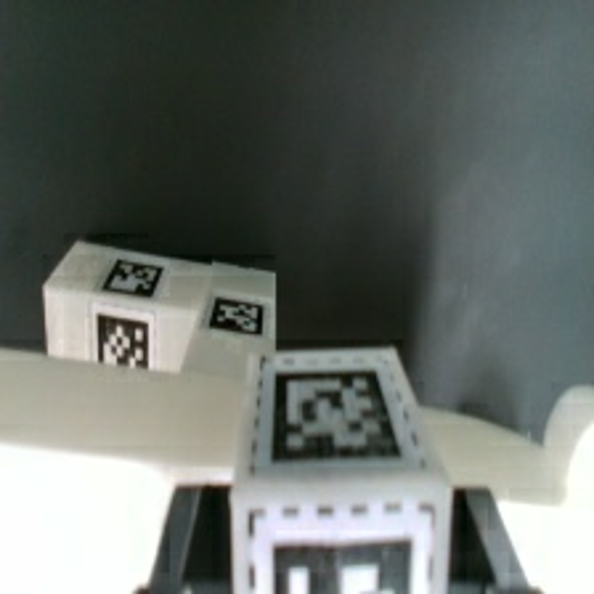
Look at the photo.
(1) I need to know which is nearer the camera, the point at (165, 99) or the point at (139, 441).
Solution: The point at (139, 441).
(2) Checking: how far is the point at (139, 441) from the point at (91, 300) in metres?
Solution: Approximately 0.073 metres.
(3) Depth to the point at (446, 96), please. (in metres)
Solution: Approximately 0.190 metres.
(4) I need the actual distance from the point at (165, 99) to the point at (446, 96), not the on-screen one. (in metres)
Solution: Approximately 0.125 metres.
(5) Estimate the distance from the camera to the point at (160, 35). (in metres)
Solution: Approximately 0.179 metres.
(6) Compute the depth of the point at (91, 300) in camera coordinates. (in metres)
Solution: Approximately 0.165 metres.
